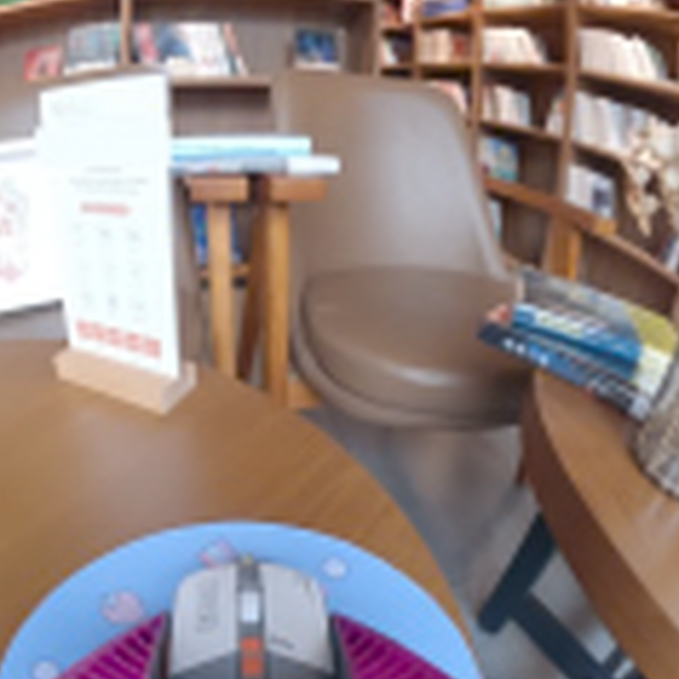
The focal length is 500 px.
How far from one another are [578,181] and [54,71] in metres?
2.214

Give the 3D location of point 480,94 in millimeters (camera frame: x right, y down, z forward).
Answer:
(886, -1483, 2668)

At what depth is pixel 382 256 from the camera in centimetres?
99.8

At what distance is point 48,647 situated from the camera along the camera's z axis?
15.2 cm

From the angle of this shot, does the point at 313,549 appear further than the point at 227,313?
No

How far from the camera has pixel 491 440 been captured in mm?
1349

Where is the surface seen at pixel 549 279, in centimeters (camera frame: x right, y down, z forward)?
(24.6, -7.8, 55.0)

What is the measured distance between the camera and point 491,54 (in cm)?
244.2

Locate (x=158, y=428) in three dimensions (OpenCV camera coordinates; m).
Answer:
(-0.114, 0.055, 0.300)

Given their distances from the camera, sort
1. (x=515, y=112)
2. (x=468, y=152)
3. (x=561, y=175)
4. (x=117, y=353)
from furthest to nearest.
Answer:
(x=515, y=112), (x=561, y=175), (x=468, y=152), (x=117, y=353)

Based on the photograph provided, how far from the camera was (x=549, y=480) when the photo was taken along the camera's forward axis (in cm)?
33.8

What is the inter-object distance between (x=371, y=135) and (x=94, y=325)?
0.804 metres

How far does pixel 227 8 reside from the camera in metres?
1.623

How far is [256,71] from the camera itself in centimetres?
179.1

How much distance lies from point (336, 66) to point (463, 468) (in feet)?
4.899

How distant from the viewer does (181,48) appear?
1451 mm

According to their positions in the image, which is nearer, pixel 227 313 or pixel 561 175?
pixel 227 313

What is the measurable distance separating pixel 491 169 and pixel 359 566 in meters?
2.917

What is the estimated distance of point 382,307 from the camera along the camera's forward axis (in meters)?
0.792

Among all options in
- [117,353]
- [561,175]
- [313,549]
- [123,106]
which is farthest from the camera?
[561,175]

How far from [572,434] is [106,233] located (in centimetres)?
36.1

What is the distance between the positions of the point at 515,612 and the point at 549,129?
7.293 feet

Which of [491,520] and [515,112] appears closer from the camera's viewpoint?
[491,520]
